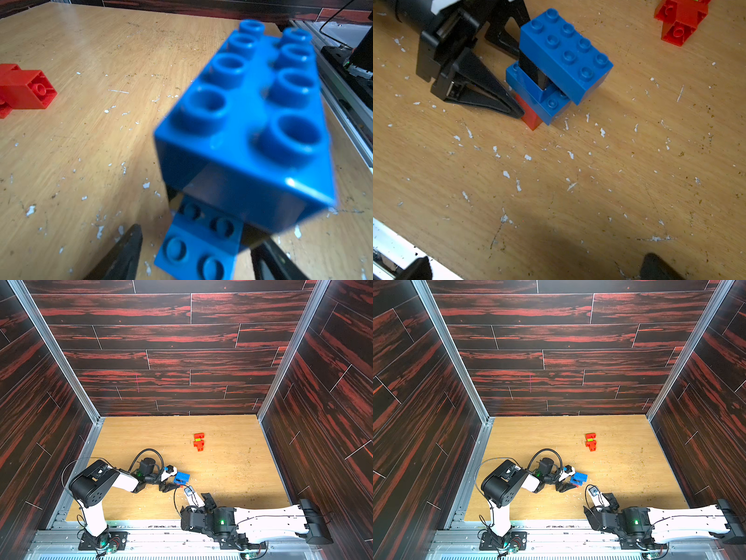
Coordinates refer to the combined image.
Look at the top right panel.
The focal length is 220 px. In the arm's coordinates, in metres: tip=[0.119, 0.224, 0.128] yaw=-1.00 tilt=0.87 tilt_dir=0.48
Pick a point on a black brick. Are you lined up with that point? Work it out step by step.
Black brick: at (531, 72)
Going straight down, the gripper lands at: (517, 254)
Gap right in the image ≈ 0.004 m
Gap up in the image ≈ 0.133 m
Image right, in the arm's axes = (cos(yaw), sin(yaw)) = (cos(-1.00), sin(-1.00)) = (0.540, -0.841)
Image up, in the arm's axes = (-sin(yaw), cos(yaw)) = (0.841, 0.540)
Move = gap right · image right + gap up · image up = 0.004 · (0.540, -0.841) + 0.133 · (0.841, 0.540) = (0.114, 0.068) m
Target = tip + move = (0.119, 0.224) + (0.114, 0.068) = (0.233, 0.292) m
Length of the move = √(0.114² + 0.068²) = 0.133 m
Lined up (within 0.02 m)? 0.133 ≥ 0.02, so no
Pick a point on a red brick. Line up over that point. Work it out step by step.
Red brick: at (529, 119)
Going straight down, the gripper lands at: (517, 254)
Gap right in the image ≈ 0.009 m
Gap up in the image ≈ 0.126 m
Image right, in the arm's axes = (cos(yaw), sin(yaw)) = (cos(-1.00), sin(-1.00)) = (0.540, -0.841)
Image up, in the arm's axes = (-sin(yaw), cos(yaw)) = (0.841, 0.540)
Move = gap right · image right + gap up · image up = 0.009 · (0.540, -0.841) + 0.126 · (0.841, 0.540) = (0.111, 0.060) m
Target = tip + move = (0.119, 0.224) + (0.111, 0.060) = (0.230, 0.284) m
Length of the move = √(0.111² + 0.060²) = 0.126 m
Lined up already (within 0.02 m)? 0.126 ≥ 0.02, so no
